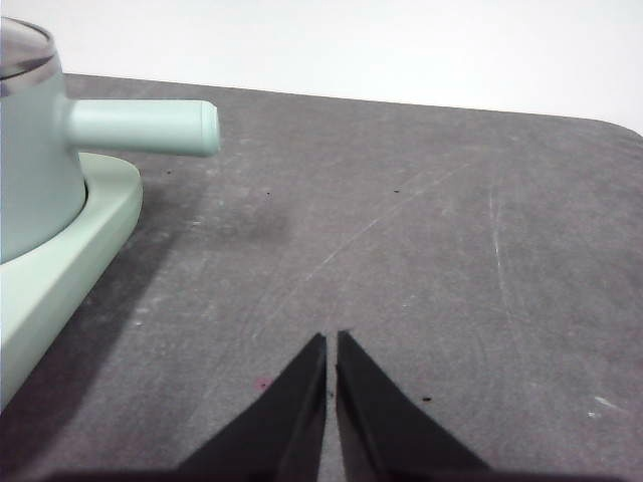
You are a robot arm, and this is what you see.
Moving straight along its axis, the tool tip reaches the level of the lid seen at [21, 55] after 14cm.
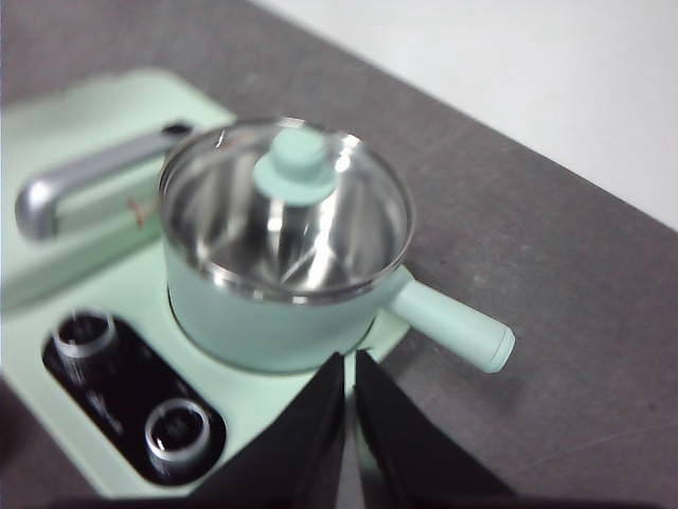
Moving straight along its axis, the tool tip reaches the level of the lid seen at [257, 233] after 22cm.
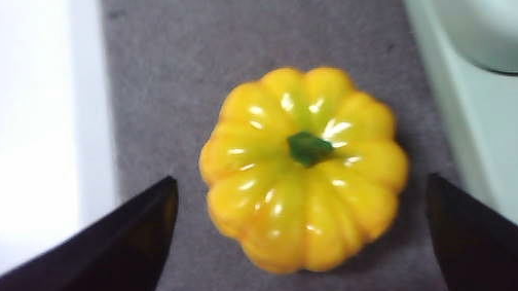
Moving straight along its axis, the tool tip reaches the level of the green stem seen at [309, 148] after 4cm.
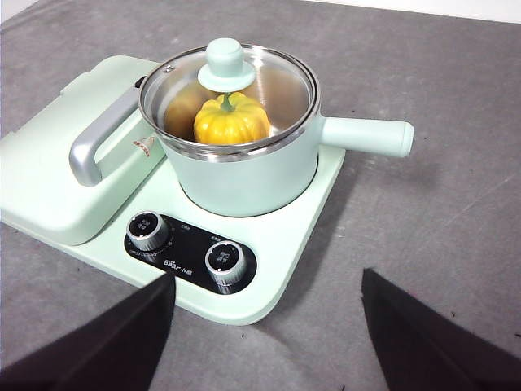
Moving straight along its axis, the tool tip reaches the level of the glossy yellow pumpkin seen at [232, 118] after 27cm.
